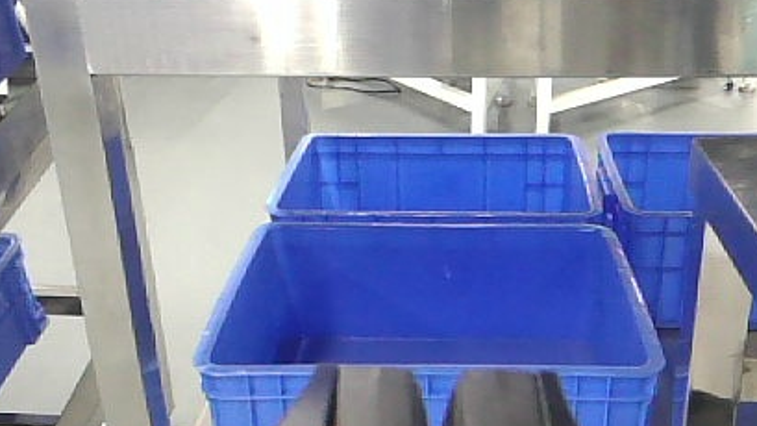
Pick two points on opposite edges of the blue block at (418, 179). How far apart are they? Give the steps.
Physical span ~ 42.0 cm
Edge pixels: (282, 179), (593, 179)
Apparent span = 593 - 282 = 311 px
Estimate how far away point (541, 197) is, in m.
1.375
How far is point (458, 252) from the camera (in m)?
1.073
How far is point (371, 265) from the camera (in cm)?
107.7
